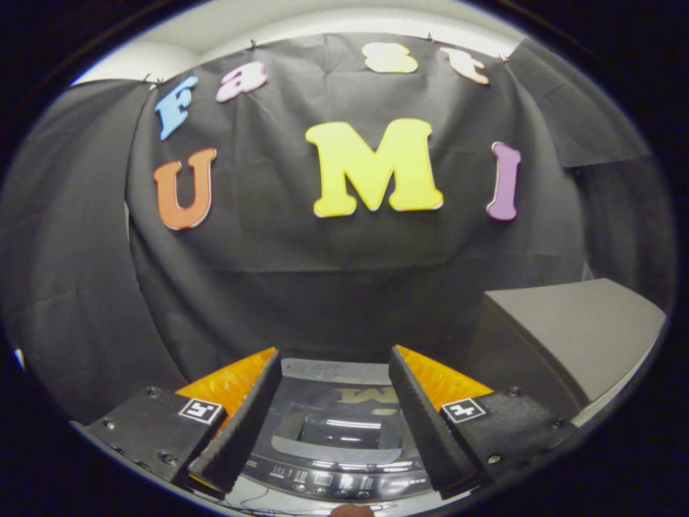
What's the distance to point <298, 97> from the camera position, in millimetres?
535 millimetres.
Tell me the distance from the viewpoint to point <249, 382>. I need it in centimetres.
9.7 centimetres.
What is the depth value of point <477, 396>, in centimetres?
7.6 centimetres.
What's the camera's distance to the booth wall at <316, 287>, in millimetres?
659 millimetres.
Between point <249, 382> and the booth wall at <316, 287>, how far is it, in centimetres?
56.3 centimetres.
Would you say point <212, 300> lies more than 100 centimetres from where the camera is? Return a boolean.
False
